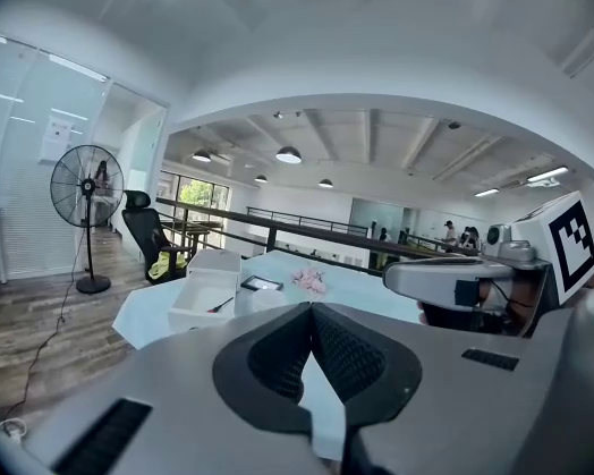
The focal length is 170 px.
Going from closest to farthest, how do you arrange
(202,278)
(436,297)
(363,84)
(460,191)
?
1. (436,297)
2. (202,278)
3. (363,84)
4. (460,191)

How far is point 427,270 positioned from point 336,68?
6.108 ft

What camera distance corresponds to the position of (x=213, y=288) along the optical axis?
23.77 inches

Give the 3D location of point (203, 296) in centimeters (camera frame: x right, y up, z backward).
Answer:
(-32.1, -20.6, -54.5)

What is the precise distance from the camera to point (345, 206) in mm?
5656

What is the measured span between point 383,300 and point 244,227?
681.3 cm

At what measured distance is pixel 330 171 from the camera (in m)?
5.982

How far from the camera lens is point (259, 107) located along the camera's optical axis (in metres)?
1.507

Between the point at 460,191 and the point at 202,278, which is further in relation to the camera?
the point at 460,191

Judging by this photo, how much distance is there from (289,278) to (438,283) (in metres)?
0.799

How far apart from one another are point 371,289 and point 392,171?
5854mm

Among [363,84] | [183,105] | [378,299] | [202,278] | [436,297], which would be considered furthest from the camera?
[183,105]

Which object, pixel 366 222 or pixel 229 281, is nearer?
pixel 229 281

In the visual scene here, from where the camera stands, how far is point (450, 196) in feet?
14.947

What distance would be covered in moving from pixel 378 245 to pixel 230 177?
5.619 meters

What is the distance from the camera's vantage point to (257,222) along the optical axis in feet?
5.121

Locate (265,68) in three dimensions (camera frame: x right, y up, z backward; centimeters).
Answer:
(-37.5, 187.3, -139.4)

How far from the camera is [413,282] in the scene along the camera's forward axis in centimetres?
11.9

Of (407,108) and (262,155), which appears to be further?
(262,155)

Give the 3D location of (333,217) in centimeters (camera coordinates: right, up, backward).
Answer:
(126.8, 69.9, -578.6)

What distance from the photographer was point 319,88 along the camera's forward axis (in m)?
1.185

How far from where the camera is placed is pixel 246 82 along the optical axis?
149.2 centimetres

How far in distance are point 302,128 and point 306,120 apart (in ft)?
2.149
